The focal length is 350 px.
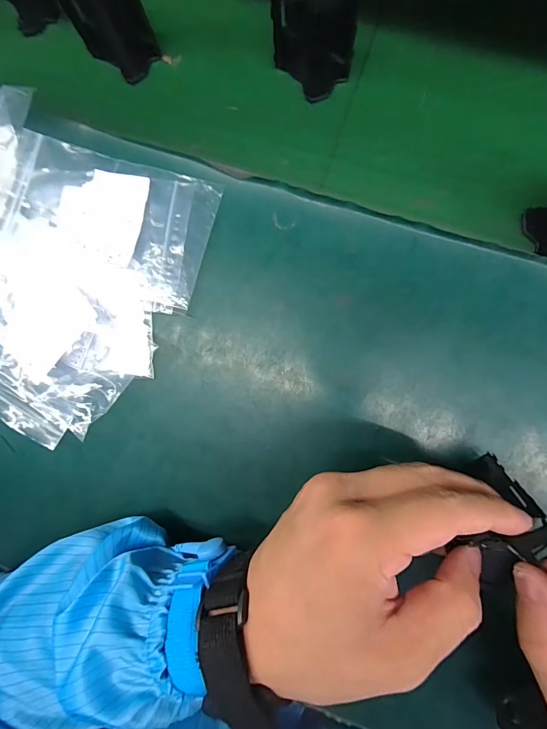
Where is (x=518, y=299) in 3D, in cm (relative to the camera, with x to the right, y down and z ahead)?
(16.3, -4.3, 23.5)

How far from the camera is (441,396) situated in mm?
240

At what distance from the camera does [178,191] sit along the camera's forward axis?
25.8 cm

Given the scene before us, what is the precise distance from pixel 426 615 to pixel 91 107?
0.387 metres

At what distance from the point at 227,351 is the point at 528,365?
20.5 centimetres

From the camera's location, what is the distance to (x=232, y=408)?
257mm

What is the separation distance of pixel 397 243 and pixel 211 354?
0.151 m

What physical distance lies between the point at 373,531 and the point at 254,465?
0.128m

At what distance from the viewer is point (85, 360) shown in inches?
10.29

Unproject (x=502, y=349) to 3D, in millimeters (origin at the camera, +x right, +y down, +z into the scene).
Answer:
(154, -10, 238)

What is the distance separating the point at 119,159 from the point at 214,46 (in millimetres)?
116

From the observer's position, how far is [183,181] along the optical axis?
25.9 cm

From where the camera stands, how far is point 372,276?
0.246 metres

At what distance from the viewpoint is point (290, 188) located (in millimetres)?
250

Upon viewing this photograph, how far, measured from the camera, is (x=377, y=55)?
255 millimetres

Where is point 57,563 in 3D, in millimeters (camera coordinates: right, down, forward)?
(-132, 122, 216)

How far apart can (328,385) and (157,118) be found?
242 mm

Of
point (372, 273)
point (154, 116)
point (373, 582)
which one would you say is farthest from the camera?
point (154, 116)

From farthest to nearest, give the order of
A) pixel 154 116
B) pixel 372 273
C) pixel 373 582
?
pixel 154 116
pixel 372 273
pixel 373 582

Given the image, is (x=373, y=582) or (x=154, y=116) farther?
(x=154, y=116)

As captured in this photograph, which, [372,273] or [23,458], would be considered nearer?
[372,273]

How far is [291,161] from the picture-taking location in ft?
0.841
